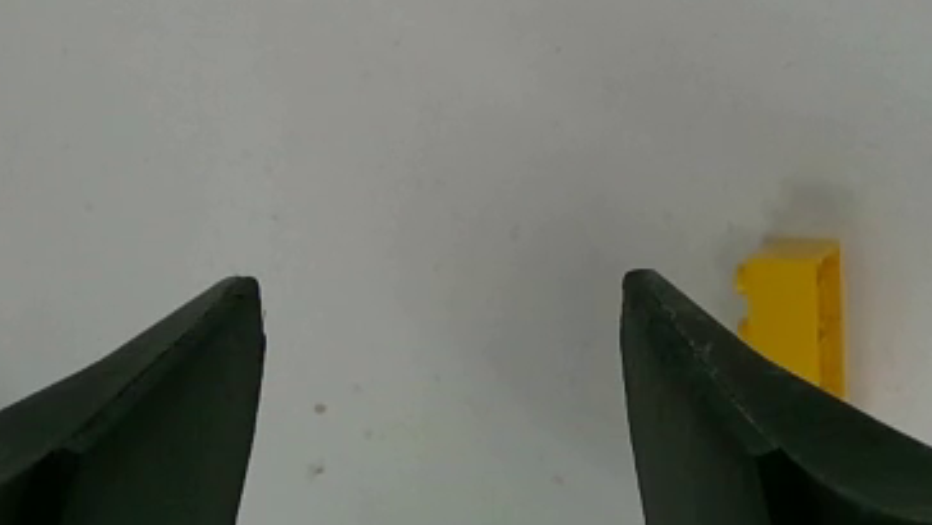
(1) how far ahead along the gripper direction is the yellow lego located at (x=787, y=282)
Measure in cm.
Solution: 6.9 cm from the fingertips.
